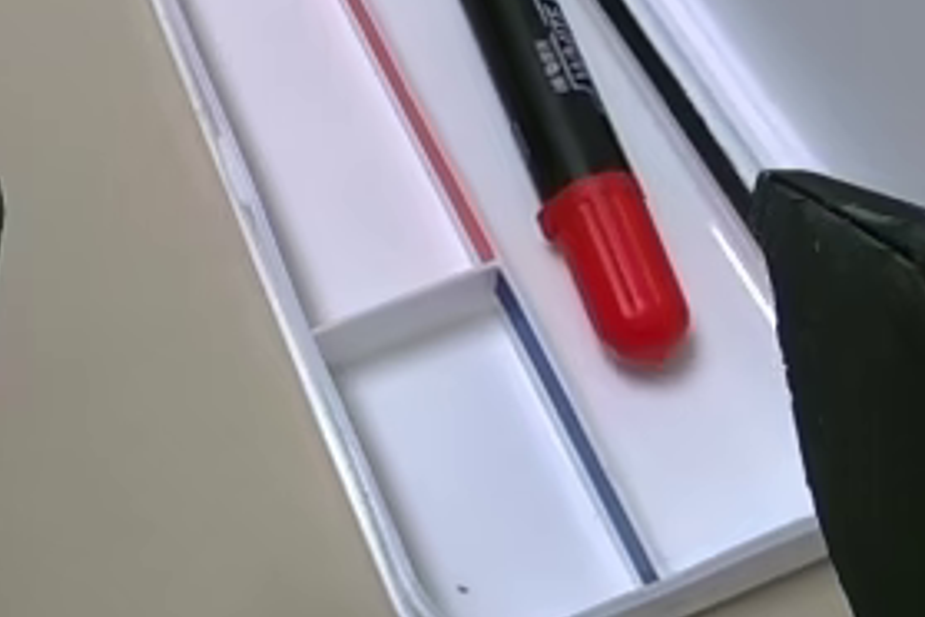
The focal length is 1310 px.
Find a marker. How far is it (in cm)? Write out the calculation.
Pixel: (598, 220)
Edge pixels: (511, 119), (593, 83)
Size in pixels = sqrt((593 - 511)^2 + (119 - 83)^2) = 90 px
Real size: about 1.6 cm
Depth = focal length * real size / size in pixels = 1310 * 1.6 / 90 = 23.3 cm
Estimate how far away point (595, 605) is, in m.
0.195
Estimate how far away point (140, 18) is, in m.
0.284
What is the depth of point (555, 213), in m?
0.234
